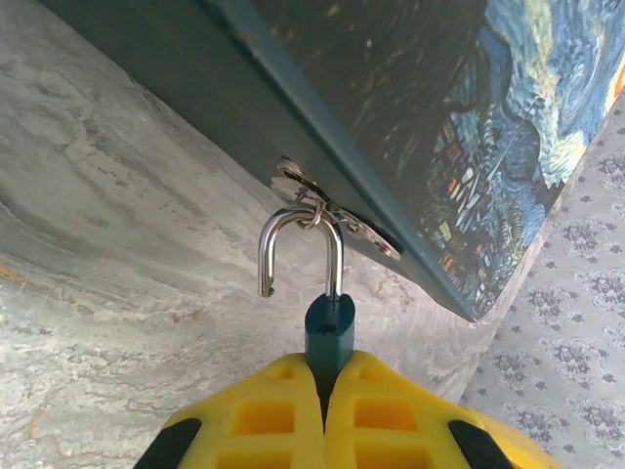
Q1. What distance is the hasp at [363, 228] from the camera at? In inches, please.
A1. Somewhere near 3.2 inches.

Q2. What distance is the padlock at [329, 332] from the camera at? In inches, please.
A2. Somewhere near 3.1 inches.

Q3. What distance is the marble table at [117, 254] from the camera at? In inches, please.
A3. Somewhere near 4.4 inches.

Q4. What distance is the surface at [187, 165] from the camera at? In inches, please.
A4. Somewhere near 4.6 inches.

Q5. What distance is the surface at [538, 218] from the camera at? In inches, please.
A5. Somewhere near 5.1 inches.

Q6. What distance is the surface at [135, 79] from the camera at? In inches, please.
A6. Somewhere near 3.7 inches.

